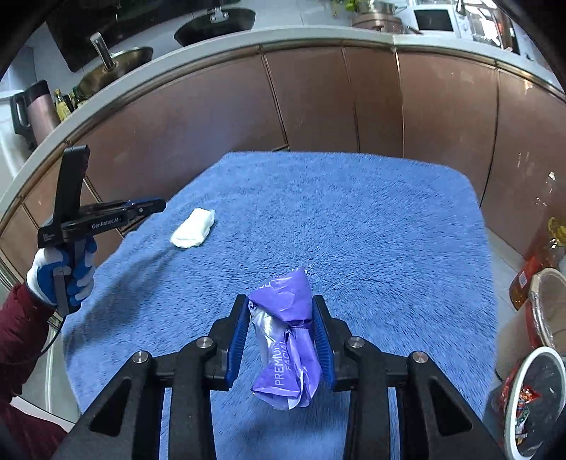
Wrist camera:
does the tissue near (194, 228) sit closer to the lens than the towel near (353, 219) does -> no
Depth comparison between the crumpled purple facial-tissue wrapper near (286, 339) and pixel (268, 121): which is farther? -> pixel (268, 121)
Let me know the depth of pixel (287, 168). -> 40 cm
